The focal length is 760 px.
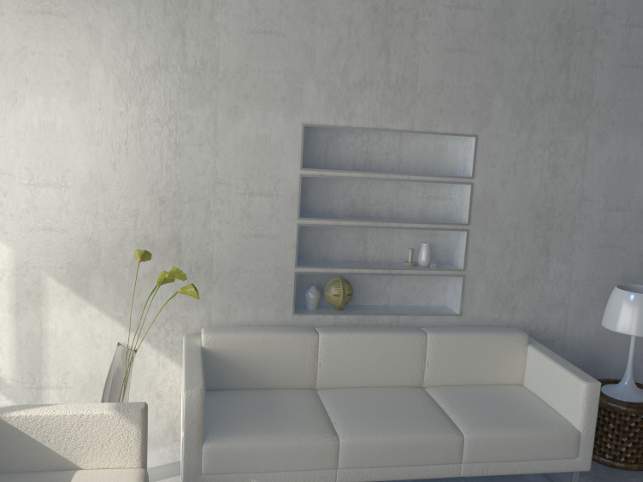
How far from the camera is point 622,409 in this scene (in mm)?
3816

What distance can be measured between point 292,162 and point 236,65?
542 mm

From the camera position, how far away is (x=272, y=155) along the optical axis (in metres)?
3.81

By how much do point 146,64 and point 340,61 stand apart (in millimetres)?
932

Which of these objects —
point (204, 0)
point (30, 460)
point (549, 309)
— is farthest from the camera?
point (549, 309)

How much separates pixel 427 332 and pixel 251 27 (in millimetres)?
1753

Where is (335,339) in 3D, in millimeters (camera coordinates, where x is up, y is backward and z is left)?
(-493, -3779, -71)

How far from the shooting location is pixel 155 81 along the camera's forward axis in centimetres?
366

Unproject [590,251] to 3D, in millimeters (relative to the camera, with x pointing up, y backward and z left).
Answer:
(-60, -4211, -1520)

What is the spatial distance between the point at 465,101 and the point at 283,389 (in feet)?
5.74

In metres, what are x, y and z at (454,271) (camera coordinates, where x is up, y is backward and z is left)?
(-0.16, -4.09, -0.72)

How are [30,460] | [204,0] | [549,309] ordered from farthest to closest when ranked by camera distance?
[549,309] → [204,0] → [30,460]

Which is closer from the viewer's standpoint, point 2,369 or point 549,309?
point 2,369

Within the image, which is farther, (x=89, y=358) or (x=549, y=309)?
(x=549, y=309)

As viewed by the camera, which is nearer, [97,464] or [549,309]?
[97,464]

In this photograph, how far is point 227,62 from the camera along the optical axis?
3.70 meters

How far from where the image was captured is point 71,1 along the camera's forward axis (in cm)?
354

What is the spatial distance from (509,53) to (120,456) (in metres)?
2.71

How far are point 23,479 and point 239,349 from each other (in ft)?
3.97

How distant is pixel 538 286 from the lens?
4187 mm

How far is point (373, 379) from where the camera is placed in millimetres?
3847

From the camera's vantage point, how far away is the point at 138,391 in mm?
3892

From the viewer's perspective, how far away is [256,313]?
3931 millimetres
